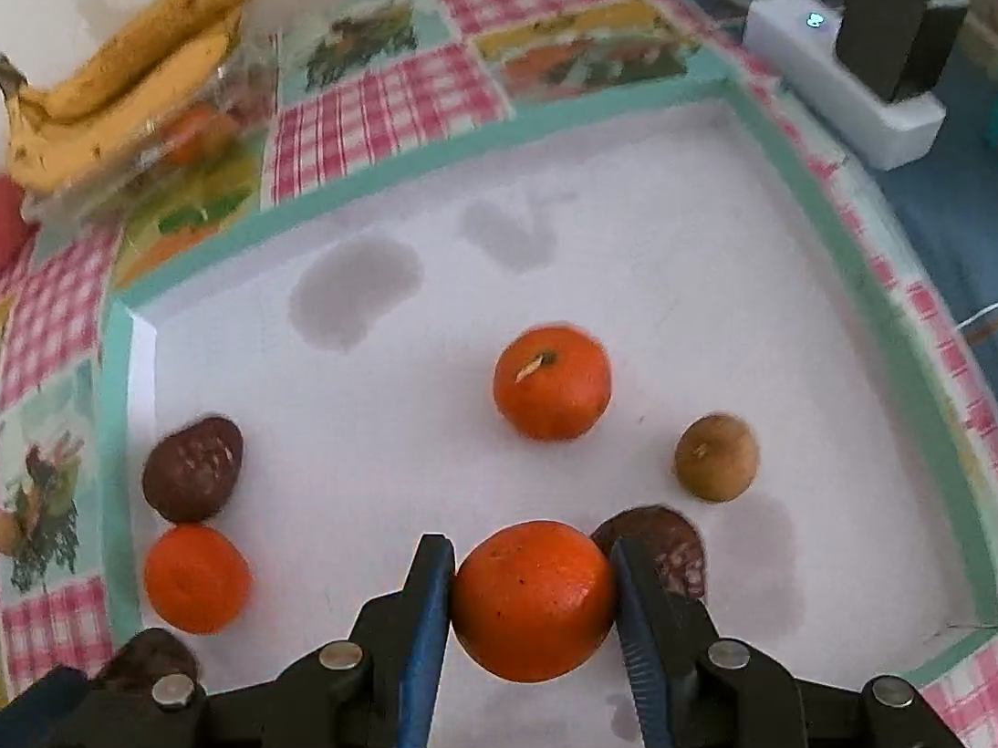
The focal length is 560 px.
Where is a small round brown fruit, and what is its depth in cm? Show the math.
Location: (719, 457)
Edges: (693, 494), (742, 421)
Span in the image = sqrt((742 - 693)^2 + (494 - 421)^2) = 88 px
Actual span ≈ 2.6 cm
Depth = focal length * actual span / span in the image = 560 * 2.6 / 88 = 16.5 cm
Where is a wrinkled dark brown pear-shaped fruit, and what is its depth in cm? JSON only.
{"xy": [192, 470], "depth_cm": 17.0}
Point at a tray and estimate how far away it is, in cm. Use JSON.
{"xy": [348, 337], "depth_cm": 20.8}
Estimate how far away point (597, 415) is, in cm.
16.5
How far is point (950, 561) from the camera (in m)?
0.142
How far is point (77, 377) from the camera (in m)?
0.237
